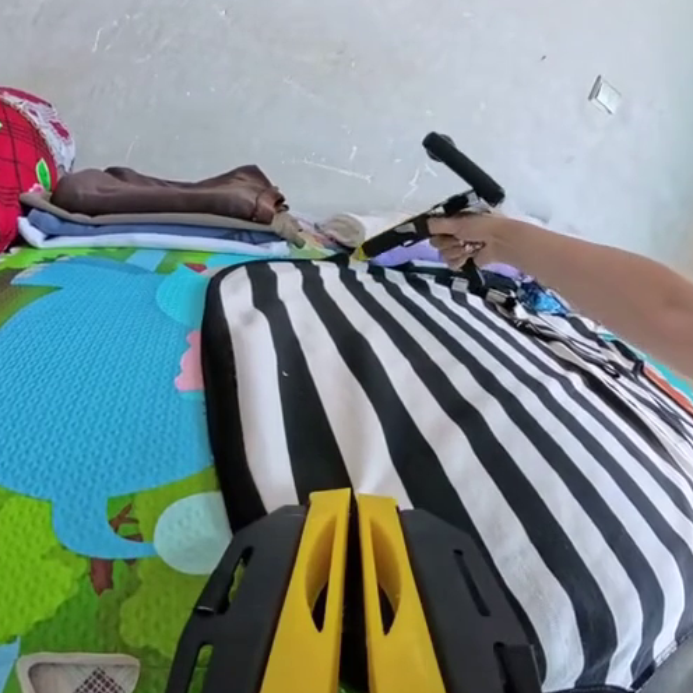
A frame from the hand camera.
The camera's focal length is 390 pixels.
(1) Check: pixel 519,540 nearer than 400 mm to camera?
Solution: Yes
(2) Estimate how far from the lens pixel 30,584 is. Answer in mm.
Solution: 143
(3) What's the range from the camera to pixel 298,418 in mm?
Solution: 323
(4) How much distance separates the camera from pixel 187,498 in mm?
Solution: 227
